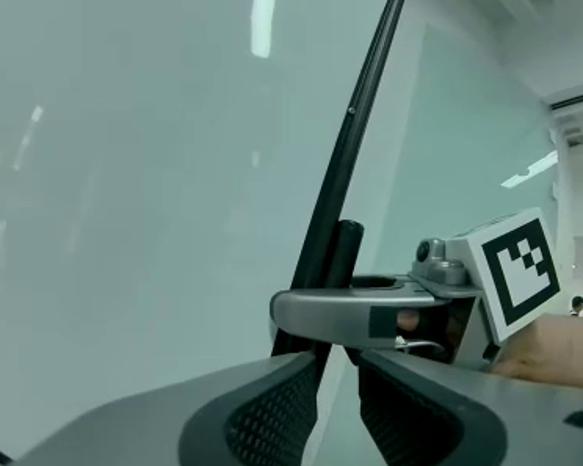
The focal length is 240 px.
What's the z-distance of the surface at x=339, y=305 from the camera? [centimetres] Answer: 13.6 cm.
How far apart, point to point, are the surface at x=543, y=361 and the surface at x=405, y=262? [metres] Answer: 0.615 m.
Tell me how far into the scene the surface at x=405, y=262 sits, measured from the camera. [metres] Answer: 0.687 m.
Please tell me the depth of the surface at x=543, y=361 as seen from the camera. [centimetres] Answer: 9.9 cm.
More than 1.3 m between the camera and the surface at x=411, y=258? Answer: No.
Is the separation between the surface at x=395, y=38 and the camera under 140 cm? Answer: Yes.
